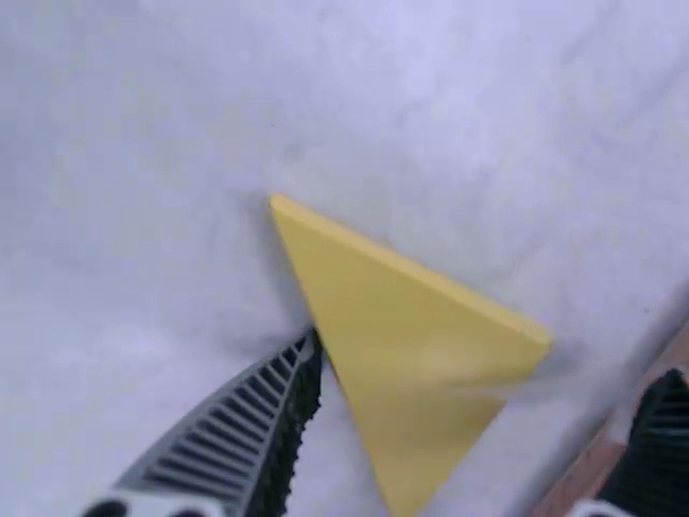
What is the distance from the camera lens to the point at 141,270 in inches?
4.46

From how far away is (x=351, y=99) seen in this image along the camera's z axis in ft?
0.312

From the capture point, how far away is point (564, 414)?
0.129m

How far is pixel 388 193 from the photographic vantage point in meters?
0.103

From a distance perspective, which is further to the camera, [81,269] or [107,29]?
[81,269]

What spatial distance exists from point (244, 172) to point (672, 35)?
8.4 centimetres

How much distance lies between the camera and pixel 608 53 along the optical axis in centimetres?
9.0

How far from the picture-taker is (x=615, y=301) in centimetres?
11.3

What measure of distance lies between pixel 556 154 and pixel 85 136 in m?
0.095

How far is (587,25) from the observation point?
88mm

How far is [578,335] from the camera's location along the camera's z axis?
11.8 centimetres

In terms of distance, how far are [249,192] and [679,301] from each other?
3.95 inches

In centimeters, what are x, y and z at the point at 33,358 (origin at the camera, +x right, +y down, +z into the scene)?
(-7.6, 2.7, 12.5)

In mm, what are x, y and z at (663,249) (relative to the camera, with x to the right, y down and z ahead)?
(72, -1, 107)

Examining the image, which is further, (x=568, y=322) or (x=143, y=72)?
(x=568, y=322)

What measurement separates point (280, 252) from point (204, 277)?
19mm
